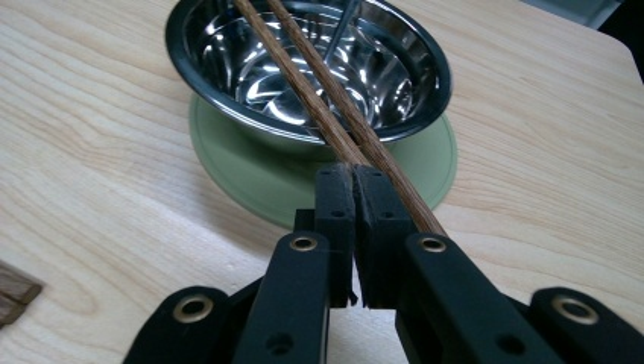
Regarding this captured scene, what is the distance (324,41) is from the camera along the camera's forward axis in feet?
0.673

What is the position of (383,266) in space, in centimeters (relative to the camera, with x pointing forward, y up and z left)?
(7.9, -2.0, -1.5)

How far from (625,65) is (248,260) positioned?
1.382 feet

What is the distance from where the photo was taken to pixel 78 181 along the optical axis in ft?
0.489

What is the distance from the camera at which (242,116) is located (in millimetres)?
121

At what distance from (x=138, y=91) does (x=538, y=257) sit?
0.239m

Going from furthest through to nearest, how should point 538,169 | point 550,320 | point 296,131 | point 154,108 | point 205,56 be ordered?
1. point 538,169
2. point 154,108
3. point 205,56
4. point 296,131
5. point 550,320

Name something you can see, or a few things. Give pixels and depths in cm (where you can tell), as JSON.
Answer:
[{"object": "steel bowl", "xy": [410, 84], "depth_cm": 18.1}, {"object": "chopsticks", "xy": [319, 99]}]

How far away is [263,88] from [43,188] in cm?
11.4

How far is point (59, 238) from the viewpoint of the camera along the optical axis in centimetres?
13.4

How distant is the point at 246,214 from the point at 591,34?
0.440 metres

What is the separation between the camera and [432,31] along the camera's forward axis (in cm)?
29.8

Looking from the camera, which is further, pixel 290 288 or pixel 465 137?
pixel 465 137

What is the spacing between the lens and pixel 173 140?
17.3cm

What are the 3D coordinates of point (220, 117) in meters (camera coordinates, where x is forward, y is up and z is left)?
(0.181, 0.036, 0.055)

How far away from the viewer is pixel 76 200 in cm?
14.4

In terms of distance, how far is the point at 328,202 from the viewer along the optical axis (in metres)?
0.085

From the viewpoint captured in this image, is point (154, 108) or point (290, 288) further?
point (154, 108)
